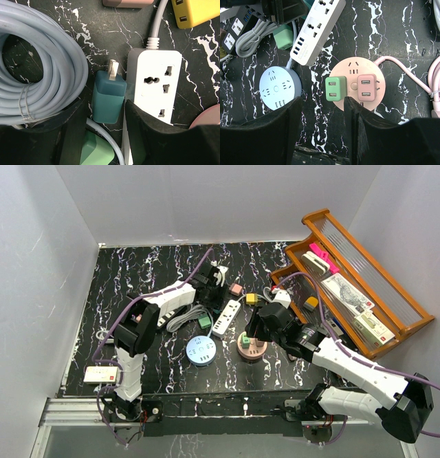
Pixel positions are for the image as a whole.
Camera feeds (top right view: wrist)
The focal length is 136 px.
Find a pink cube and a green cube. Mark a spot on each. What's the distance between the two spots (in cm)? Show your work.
Pink cube: pixel (368, 87), depth ≈ 19.8 cm
Green cube: pixel (336, 88), depth ≈ 21.7 cm
Offset in the image plane ≈ 4.7 cm
Depth offset = 21.7 − 19.8 = 1.9 cm
Distance = √(offset in the image plane² + depth offset²) = √(4.7² + 1.9²) = 5.1 cm
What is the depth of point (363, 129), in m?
0.07
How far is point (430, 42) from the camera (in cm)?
22.7
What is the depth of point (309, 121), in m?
0.33
